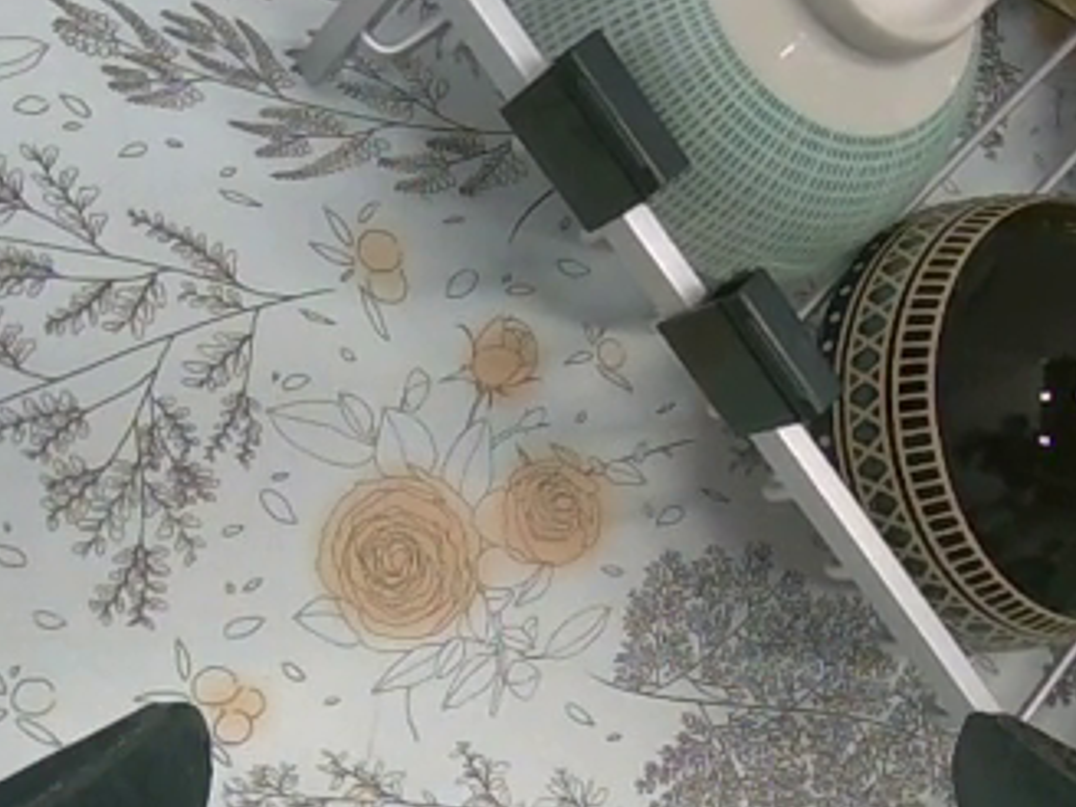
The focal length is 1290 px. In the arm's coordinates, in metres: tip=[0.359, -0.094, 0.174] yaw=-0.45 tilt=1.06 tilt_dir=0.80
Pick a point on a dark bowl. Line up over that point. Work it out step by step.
Dark bowl: at (1051, 421)
Going straight down, the gripper lands at: (251, 721)
Offset right in the picture ≈ 0.135 m
Offset up in the picture ≈ 0.062 m
Picture right, in the arm's axes = (cos(yaw), sin(yaw)) = (cos(-0.45), sin(-0.45)) = (0.900, -0.435)
Picture up, in the arm's axes = (-sin(yaw), cos(yaw)) = (0.435, 0.900)
Move = offset right × picture right + offset up × picture up = 0.135 × (0.900, -0.435) + 0.062 × (0.435, 0.900) = (0.148, -0.003) m
Target = tip + move = (0.359, -0.094) + (0.148, -0.003) = (0.507, -0.097) m
Distance to move = √(0.148² + (-0.003)²) = 0.148 m
Lined up before the move (within 0.02 m)? 0.148 ≥ 0.02, so no
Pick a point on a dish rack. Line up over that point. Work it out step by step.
Dish rack: at (575, 109)
Going straight down, the gripper lands at: (251, 721)
Offset right in the picture ≈ 0.034 m
Offset up in the picture ≈ 0.112 m
Picture right, in the arm's axes = (cos(yaw), sin(yaw)) = (cos(-0.45), sin(-0.45)) = (0.900, -0.435)
Picture up, in the arm's axes = (-sin(yaw), cos(yaw)) = (0.435, 0.900)
Move = offset right × picture right + offset up × picture up = 0.034 × (0.900, -0.435) + 0.112 × (0.435, 0.900) = (0.079, 0.086) m
Target = tip + move = (0.359, -0.094) + (0.079, 0.086) = (0.438, -0.008) m
Distance to move = √(0.079² + 0.086²) = 0.117 m
Lined up before the move (within 0.02 m)? 0.117 ≥ 0.02, so no
